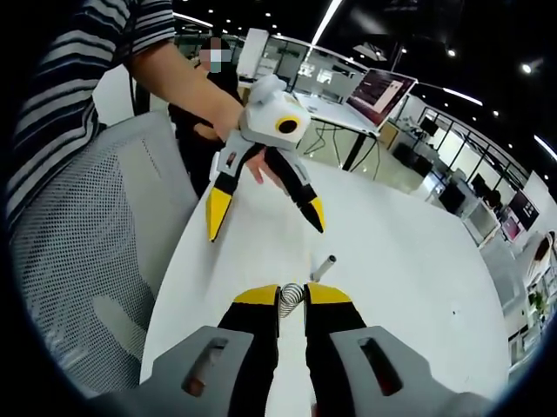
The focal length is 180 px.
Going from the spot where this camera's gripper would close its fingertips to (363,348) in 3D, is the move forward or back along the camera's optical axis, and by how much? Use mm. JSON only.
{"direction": "back", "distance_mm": 77}

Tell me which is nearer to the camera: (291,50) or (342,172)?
(342,172)

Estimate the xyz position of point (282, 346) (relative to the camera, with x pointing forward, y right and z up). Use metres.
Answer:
(0.172, -0.004, -0.166)

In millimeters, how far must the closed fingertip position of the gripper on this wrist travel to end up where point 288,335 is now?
112

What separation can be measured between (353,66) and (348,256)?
216.00 inches

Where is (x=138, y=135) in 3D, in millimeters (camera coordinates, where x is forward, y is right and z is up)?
(166, -188, 91)

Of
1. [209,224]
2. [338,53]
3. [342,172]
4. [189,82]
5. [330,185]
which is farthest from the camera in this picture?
[338,53]

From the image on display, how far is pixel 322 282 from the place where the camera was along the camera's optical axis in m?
0.256

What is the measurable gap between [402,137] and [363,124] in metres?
4.405

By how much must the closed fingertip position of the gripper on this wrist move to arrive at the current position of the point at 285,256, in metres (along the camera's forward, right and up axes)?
(0.149, -0.004, -0.015)

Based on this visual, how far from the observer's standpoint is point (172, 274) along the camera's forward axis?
196mm

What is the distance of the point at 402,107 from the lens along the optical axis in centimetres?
406.3

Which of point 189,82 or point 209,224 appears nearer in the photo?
point 209,224

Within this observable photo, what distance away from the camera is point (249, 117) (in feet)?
0.639

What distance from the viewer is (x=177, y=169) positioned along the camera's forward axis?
0.254 meters

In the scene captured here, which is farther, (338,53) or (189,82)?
(338,53)

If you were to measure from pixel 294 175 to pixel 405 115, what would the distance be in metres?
5.821

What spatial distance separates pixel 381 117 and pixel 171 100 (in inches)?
22.64

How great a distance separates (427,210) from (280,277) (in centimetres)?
69.4

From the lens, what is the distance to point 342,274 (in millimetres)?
276

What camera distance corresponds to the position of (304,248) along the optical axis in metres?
0.298

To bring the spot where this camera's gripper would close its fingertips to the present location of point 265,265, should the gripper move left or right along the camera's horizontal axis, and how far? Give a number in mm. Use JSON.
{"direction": "left", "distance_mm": 34}

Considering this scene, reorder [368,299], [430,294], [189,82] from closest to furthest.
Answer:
[189,82], [368,299], [430,294]

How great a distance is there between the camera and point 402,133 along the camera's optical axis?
12.123 ft

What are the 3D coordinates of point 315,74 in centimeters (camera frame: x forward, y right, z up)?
(395.9, 78.4, 352.3)

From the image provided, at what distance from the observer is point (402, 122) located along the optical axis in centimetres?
409.8

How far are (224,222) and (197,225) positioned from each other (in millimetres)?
44
